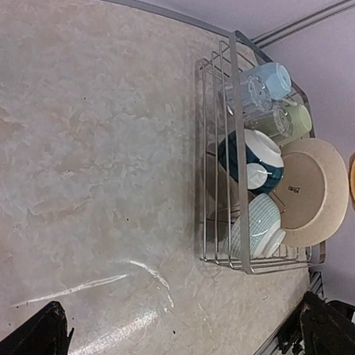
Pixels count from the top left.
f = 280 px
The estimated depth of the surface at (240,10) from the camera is 59.1 centimetres.
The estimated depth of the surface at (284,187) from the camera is 47.4 centimetres.
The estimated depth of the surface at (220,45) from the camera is 60.0 centimetres.
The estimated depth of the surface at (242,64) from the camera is 65.8 centimetres.
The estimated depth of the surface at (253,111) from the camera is 43.9 centimetres.
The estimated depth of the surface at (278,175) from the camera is 40.7 centimetres.
